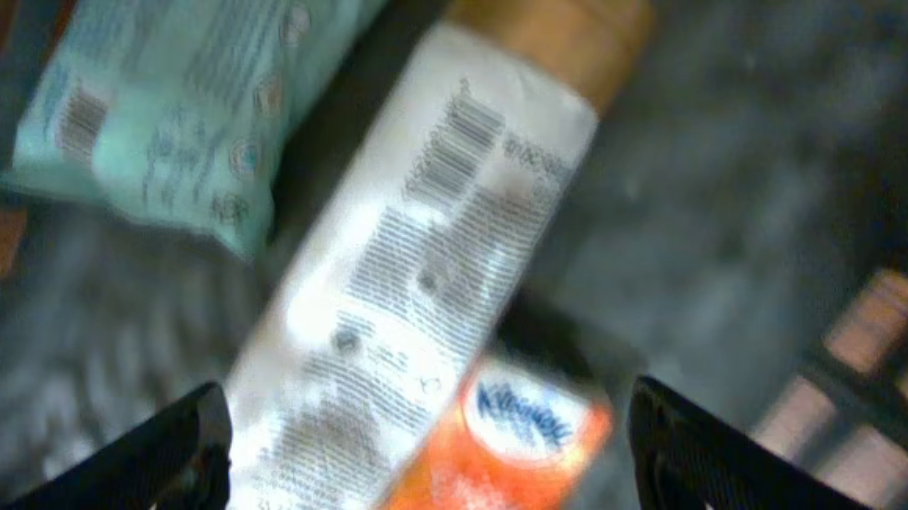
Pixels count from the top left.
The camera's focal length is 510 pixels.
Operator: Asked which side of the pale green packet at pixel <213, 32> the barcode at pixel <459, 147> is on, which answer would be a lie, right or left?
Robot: left
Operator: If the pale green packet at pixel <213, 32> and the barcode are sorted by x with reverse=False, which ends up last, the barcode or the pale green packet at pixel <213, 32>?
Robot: the barcode
